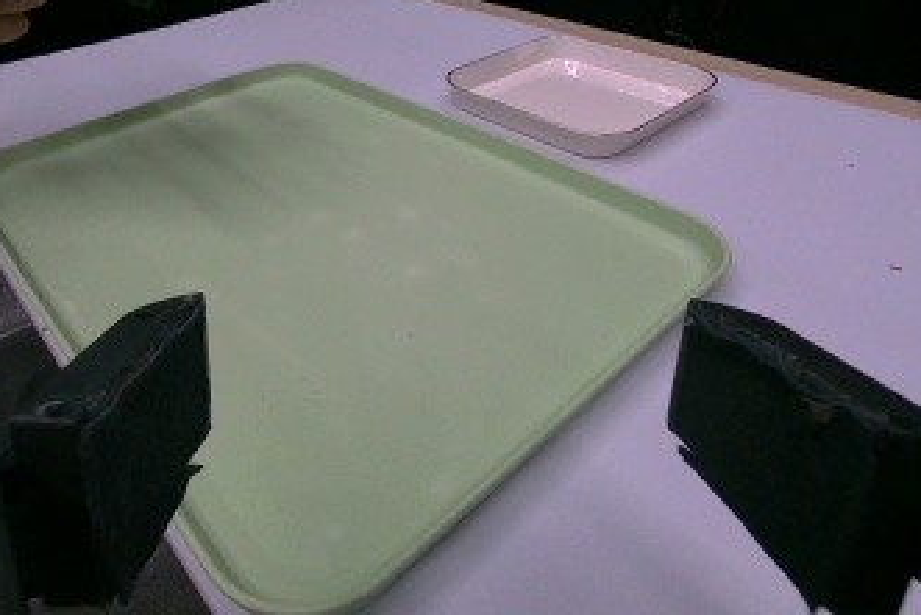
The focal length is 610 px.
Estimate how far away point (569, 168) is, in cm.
33.9
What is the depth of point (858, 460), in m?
0.063
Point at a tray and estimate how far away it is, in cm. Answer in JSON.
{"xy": [582, 93], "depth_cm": 45.1}
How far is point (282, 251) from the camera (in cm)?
30.8
